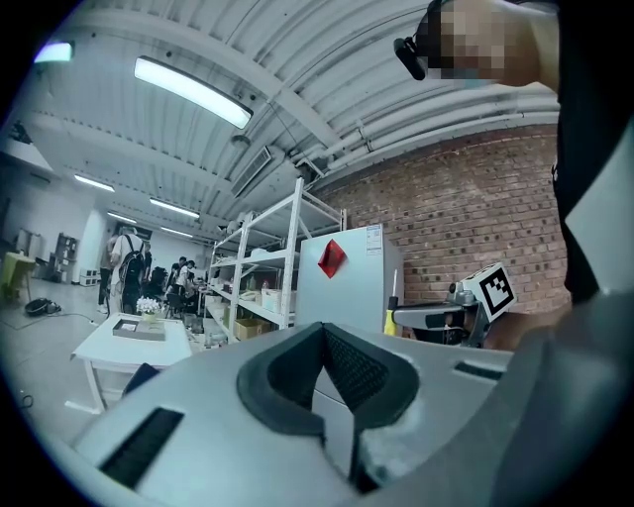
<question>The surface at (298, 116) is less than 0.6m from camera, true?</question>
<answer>no</answer>
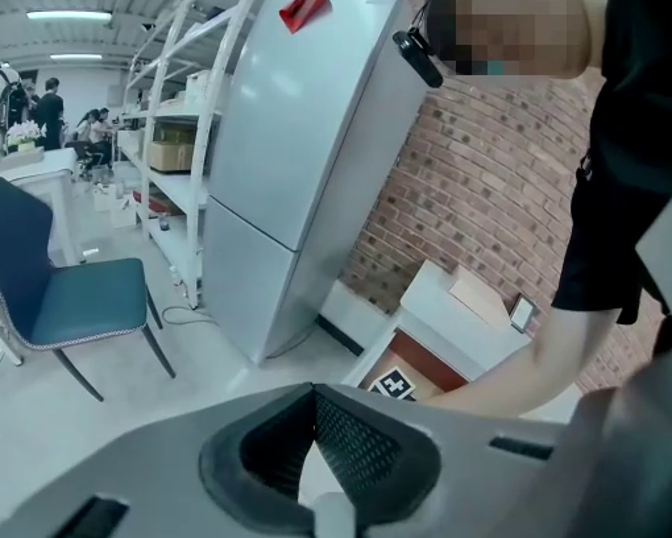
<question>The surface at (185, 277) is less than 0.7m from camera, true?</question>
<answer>no</answer>
